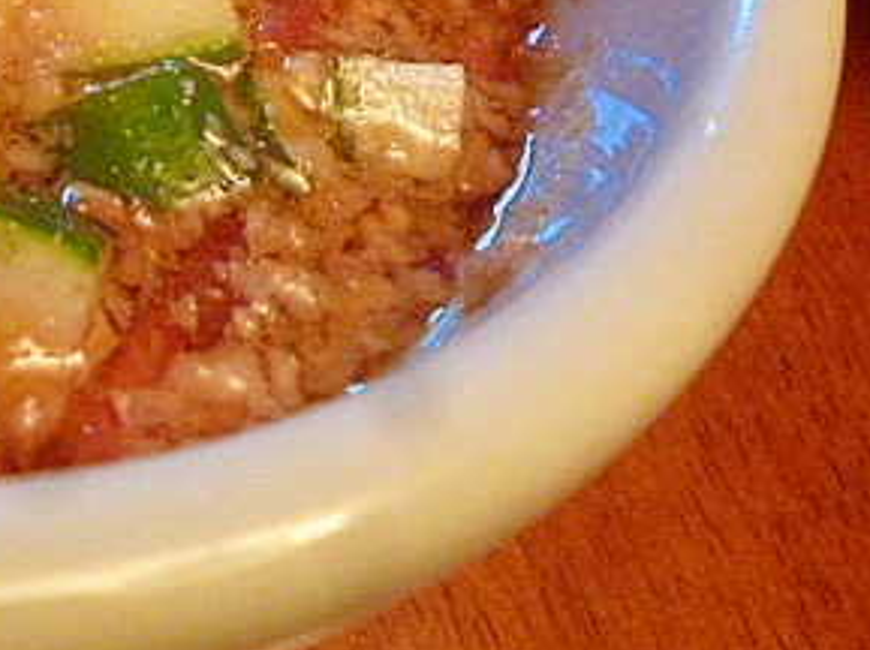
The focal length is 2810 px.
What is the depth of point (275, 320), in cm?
16.2
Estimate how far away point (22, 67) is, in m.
0.173
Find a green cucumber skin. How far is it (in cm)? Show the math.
Pixel: (155, 136)
Opposite edges: (52, 124), (254, 151)
Apparent size = √((254 − 52)² + (151 − 124)²) = 204 px
Real size ≈ 1.2 cm
Depth = focal length × real size ÷ apparent size = 2810 × 1.2 ÷ 204 = 16.5 cm
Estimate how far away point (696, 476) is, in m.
0.201
